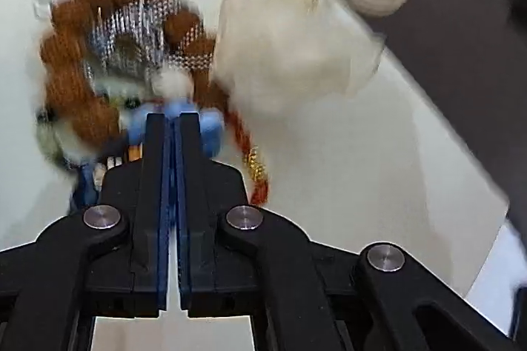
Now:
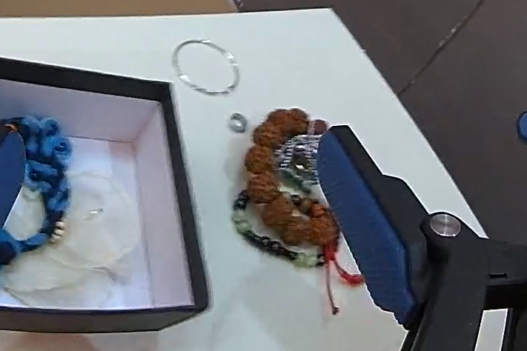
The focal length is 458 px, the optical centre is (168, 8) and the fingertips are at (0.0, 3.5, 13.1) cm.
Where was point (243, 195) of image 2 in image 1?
[45, 102]
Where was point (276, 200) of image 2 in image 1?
[88, 103]
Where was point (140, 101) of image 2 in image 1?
out of view
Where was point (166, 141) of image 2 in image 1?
out of view
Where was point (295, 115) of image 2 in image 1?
out of view
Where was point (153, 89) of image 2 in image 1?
out of view
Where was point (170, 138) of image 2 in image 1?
out of view
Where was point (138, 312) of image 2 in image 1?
out of view
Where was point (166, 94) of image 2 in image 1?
out of view
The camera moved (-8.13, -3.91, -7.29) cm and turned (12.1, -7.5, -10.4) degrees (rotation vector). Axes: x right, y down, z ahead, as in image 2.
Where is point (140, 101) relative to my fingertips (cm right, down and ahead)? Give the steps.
In image 1: out of view, so can't triangulate
Depth by eye ≈ 22.8 cm
Right of the camera = (x - centre x) × depth / focal length = (140 - 168) × 22.8 / 458 = -1.4 cm
Down from the camera = (y - centre y) × depth / focal length = (101 - 8) × 22.8 / 458 = 4.6 cm
From the fingertips = (right, down, depth) - fingertips = (-1.4, 4.6, 22.8) - (0.0, 3.5, 13.1) = (-1.4, 1.1, 9.7) cm
If I closed now, would that point be between the fingertips? no
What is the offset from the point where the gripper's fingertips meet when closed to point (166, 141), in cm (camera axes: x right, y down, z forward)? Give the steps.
In image 1: out of view, so can't triangulate
Depth by eye ≈ 21.0 cm
Right of the camera ≈ -0.1 cm
Down from the camera ≈ 6.3 cm
From the fingertips = (right, down, depth) - fingertips = (-0.1, 6.3, 21.0) - (0.0, 3.5, 13.1) = (-0.1, 2.8, 7.9) cm
If I closed now, would that point be between the fingertips? no
